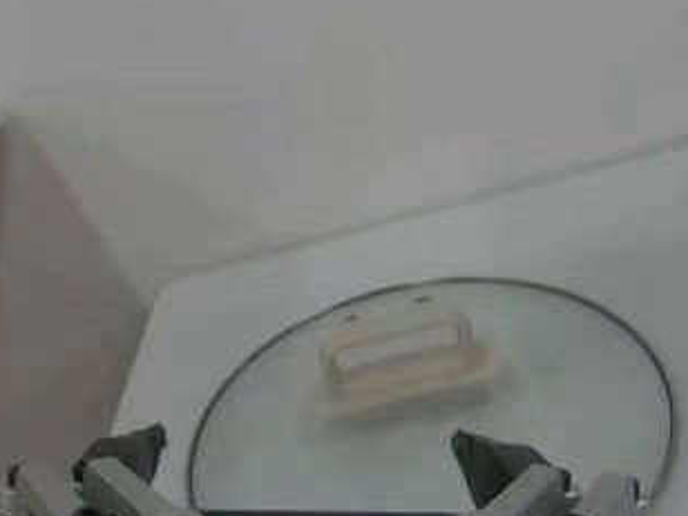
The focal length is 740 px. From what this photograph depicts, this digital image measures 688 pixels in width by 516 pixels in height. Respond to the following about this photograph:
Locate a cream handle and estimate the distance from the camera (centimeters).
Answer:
(400, 351), 41.8 centimeters

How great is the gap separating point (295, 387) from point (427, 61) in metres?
0.291

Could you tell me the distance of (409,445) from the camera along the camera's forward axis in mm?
415

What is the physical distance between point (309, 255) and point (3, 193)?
278 millimetres

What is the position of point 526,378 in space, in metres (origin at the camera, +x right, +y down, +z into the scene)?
(0.106, 0.071, 0.441)

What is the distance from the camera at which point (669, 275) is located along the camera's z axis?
19.33 inches

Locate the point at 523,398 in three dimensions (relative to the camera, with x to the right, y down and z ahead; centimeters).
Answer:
(10.1, 8.0, 42.7)

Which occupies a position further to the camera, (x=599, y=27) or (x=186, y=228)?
(x=186, y=228)

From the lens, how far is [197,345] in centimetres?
56.5

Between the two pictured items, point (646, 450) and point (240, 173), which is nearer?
point (646, 450)

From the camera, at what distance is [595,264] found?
1.716 ft

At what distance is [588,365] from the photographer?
438mm

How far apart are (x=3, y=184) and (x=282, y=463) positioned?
380 mm

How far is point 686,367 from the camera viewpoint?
0.419 metres

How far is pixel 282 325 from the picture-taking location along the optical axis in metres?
0.558

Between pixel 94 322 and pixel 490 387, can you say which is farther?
pixel 94 322

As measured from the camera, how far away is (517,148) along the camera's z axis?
0.645 metres

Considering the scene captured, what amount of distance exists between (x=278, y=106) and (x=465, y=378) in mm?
305
